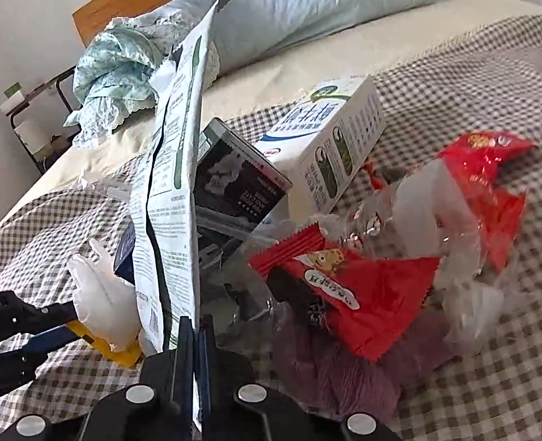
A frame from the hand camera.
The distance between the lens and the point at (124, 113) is 92.4 cm.
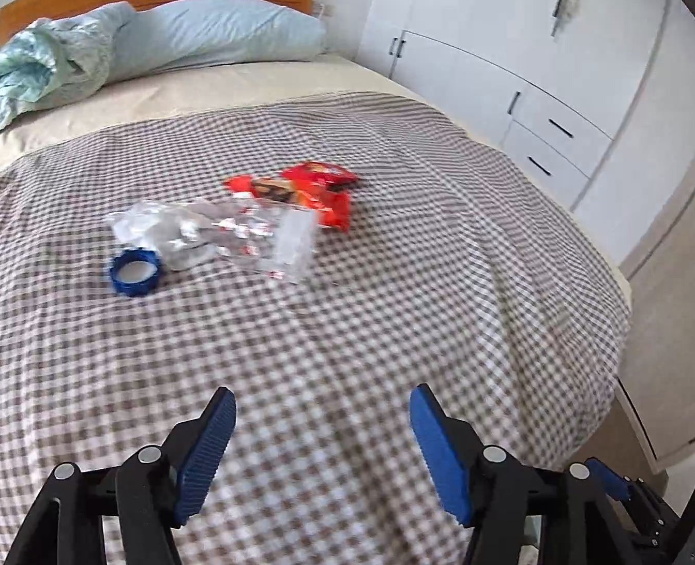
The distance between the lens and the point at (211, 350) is 21.8 cm.
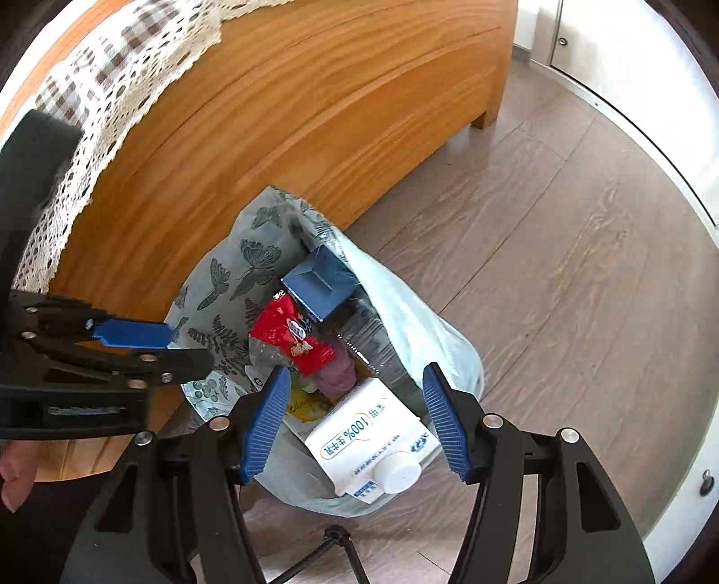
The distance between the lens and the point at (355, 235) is 47.0 cm.
